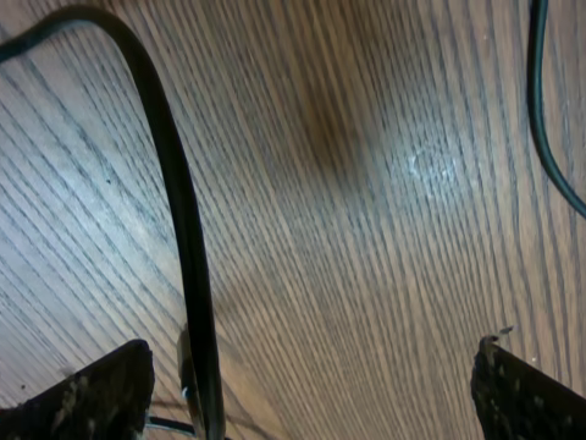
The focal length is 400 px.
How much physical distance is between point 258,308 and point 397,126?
0.100m

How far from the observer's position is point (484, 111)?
0.466 feet

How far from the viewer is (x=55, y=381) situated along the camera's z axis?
0.678 ft

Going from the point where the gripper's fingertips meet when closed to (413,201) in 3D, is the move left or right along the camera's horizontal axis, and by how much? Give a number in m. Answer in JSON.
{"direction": "right", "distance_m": 0.045}

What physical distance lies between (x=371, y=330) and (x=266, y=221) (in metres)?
0.075

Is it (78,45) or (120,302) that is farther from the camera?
(120,302)

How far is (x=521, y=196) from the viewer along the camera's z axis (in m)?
0.156

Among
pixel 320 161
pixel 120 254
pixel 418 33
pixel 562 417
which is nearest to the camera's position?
pixel 562 417

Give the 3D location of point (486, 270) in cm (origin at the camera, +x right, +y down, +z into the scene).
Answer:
(8.7, 2.3, 17.2)

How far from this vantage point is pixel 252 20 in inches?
5.19

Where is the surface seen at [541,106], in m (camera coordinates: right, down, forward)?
(0.091, -0.041, 0.139)

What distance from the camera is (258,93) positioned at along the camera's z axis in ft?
0.466

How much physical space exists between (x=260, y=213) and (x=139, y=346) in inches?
3.12

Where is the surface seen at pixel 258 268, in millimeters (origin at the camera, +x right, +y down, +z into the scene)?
(-15, 21, 174)

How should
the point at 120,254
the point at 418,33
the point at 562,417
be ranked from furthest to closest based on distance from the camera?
the point at 120,254 > the point at 418,33 > the point at 562,417

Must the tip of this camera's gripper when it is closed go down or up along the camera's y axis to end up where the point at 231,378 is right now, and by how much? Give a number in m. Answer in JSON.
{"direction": "down", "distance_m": 0.047}

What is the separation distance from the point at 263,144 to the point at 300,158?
0.015 metres

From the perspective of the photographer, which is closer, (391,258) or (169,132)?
(169,132)

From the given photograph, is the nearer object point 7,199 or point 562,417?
point 562,417

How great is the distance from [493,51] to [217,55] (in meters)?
0.095

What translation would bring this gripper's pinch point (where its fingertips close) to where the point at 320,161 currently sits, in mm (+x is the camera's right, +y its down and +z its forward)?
(6, -56, 57)

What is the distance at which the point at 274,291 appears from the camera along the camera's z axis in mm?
179

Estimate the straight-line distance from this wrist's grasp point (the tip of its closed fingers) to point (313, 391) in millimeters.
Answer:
125

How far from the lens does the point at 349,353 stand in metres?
0.195

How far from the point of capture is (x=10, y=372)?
0.204 meters

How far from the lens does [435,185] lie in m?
0.155

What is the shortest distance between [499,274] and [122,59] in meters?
0.174
